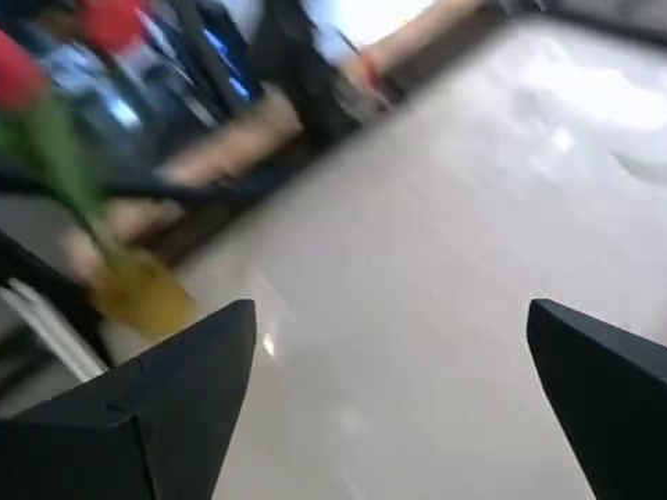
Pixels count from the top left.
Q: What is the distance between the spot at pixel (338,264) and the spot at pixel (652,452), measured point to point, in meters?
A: The actual distance between the spot at pixel (338,264) and the spot at pixel (652,452) is close to 0.422 m.
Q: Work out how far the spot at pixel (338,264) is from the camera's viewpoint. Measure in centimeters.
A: The camera is separated from the spot at pixel (338,264) by 48.6 cm.
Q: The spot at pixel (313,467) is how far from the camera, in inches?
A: The z-distance from the camera to the spot at pixel (313,467) is 14.6 in.
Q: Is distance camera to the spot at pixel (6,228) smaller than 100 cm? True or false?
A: true
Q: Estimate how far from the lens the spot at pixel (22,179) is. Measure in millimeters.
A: Looking through the camera, the spot at pixel (22,179) is about 397 mm away.
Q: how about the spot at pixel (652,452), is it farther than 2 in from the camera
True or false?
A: true
